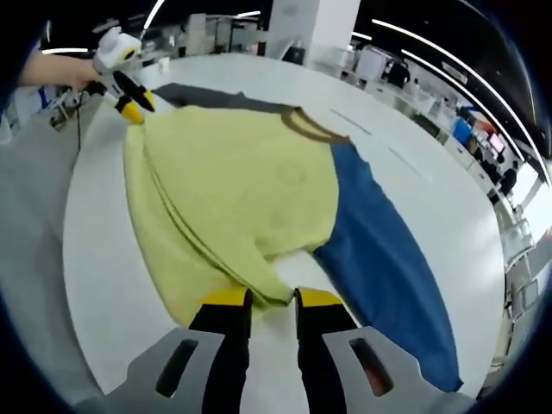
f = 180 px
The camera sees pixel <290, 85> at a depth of 496 mm.
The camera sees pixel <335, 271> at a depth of 142 mm.
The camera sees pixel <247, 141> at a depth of 240 mm.
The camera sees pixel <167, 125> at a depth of 251 mm.
